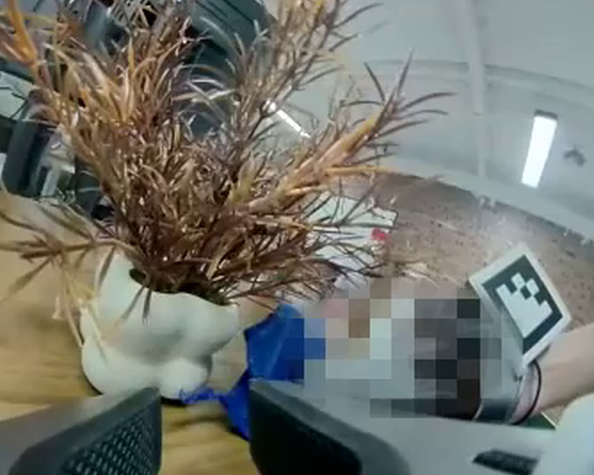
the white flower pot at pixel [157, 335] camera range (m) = 0.125
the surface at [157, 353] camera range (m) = 0.130
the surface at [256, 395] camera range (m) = 0.088
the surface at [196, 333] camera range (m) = 0.139
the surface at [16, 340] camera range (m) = 0.101
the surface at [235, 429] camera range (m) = 0.158
